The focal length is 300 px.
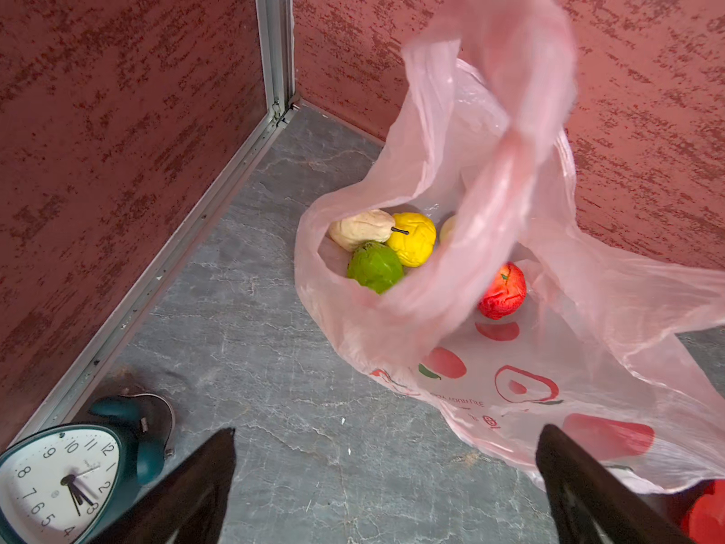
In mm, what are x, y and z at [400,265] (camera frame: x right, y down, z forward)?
(47, -7, 360)

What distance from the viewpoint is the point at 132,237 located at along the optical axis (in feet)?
1.20

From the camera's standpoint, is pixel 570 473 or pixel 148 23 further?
pixel 148 23

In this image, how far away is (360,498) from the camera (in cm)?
31.8

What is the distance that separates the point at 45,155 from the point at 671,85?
56.9cm

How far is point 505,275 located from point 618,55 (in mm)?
244

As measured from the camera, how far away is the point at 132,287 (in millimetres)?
398

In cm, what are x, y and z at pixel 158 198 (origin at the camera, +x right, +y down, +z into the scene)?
(-23.5, -8.1, 37.7)

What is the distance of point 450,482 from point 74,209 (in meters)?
0.44

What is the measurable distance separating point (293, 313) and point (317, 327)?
33mm

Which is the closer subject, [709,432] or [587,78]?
[709,432]

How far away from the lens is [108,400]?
277mm

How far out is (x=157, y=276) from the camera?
40.9 centimetres

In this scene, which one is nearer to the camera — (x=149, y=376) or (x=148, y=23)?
(x=148, y=23)

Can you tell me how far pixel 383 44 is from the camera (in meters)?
0.39

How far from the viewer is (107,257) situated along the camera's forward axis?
34.1 cm

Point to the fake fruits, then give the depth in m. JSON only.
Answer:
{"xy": [412, 237], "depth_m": 0.375}

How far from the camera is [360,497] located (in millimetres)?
318
